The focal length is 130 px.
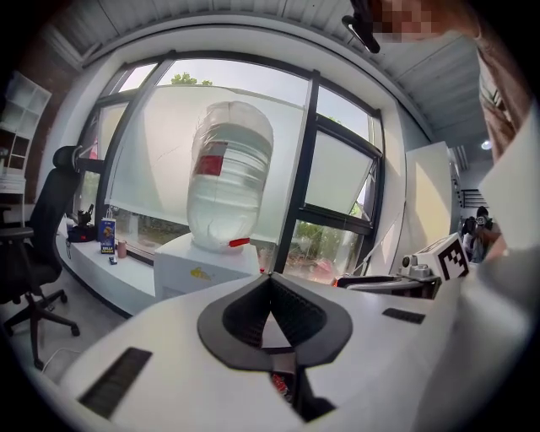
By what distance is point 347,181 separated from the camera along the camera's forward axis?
1.090 m

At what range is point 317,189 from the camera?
102.4 centimetres

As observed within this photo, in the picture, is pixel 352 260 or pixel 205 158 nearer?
pixel 205 158

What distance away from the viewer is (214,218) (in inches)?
12.62

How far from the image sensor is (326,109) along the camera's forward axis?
3.317 feet

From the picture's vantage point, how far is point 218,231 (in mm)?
330

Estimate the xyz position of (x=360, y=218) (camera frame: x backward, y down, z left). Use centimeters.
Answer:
(-102.1, 4.4, -83.0)

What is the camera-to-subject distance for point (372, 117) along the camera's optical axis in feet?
3.727

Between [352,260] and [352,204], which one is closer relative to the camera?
[352,204]

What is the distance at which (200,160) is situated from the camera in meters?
0.321

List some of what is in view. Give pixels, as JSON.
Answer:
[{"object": "water dispenser", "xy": [202, 268]}]

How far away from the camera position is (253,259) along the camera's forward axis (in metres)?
0.402

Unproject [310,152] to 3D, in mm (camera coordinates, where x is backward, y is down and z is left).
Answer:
(-889, -472, -312)

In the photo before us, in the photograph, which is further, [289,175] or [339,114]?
[339,114]

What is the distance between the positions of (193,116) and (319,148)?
1108 millimetres

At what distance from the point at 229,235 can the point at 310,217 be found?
0.710 metres

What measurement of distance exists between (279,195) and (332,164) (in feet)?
1.912

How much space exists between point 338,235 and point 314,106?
124.1 cm
